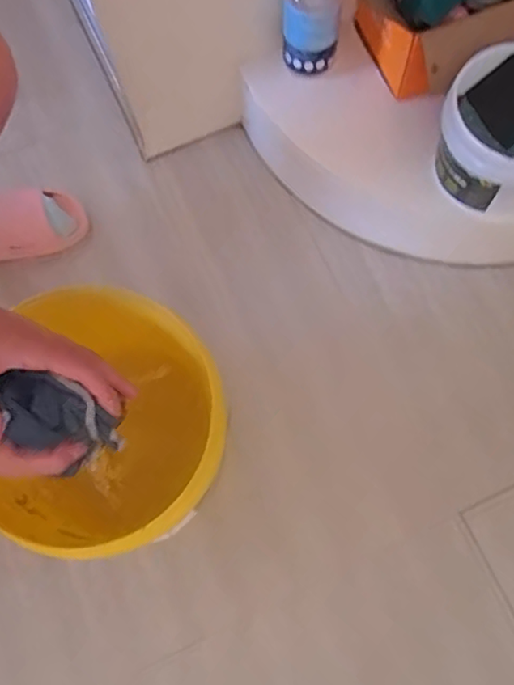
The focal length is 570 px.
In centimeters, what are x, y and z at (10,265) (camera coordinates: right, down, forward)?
(-37.4, -11.4, 88.7)

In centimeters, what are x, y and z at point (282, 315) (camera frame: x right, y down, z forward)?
(3.9, -3.9, 88.4)

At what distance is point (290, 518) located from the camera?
2.557ft

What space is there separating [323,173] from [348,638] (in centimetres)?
62.6

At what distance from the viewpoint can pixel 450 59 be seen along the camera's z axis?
2.379 feet

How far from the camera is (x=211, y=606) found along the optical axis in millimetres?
732

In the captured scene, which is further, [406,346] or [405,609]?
[406,346]

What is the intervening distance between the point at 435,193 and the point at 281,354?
312 millimetres

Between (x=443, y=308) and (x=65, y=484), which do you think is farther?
(x=443, y=308)

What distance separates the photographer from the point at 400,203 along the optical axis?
772mm

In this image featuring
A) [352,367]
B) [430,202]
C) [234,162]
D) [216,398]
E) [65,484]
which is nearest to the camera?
[216,398]

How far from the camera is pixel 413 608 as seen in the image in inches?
28.15

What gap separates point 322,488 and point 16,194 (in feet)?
2.17

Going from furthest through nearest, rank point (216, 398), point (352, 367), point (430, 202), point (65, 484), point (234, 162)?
point (234, 162) → point (352, 367) → point (430, 202) → point (65, 484) → point (216, 398)

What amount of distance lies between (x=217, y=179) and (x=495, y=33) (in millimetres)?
437

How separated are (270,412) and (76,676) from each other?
43.9cm

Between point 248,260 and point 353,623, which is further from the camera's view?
point 248,260

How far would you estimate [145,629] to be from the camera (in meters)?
0.73

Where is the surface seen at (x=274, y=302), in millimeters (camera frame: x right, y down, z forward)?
(28, -59, 889)

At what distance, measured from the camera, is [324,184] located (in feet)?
2.72

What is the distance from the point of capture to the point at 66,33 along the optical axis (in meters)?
1.13

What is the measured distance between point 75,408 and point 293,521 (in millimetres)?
426

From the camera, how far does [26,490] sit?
62.4 centimetres
